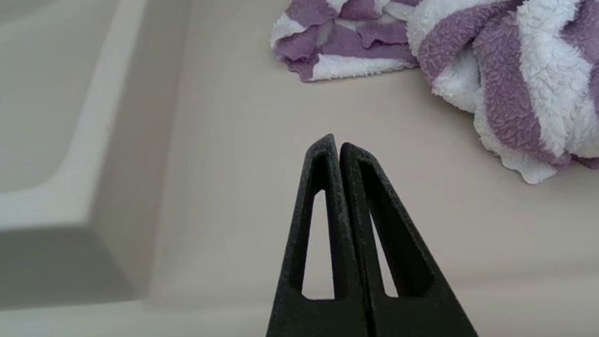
> What is the Euclidean distance between the towel at x=535, y=51 and the spot at pixel x=408, y=49? Answer in a sentence.
The distance is about 103 mm.
> What's the depth of the towel at x=535, y=51 in this frame? Tell me briefly.
About 194 mm.
> How far is the spot at pixel x=302, y=97 from me, looking through this camera? Answer in a sentence.
I'd say 276 mm.
> Please verify whether the lens is less than 200 mm from the spot at pixel x=408, y=49. True or false?
false
> Can you tell me which is farther away, the spot at pixel x=403, y=135 or the spot at pixel x=68, y=325? Tell me briefly.
The spot at pixel x=403, y=135, by depth.
> How much distance separates the camera from the spot at pixel x=135, y=329? Tell me briefly.
Maybe 185 mm.
> How far is the spot at pixel x=220, y=308 from where the picture was taken? Answer in a sentence.
That's 188 mm.
> Give an estimate of the distance between the spot at pixel x=403, y=135 and the spot at pixel x=302, y=97. Tell me briefly.
approx 65 mm
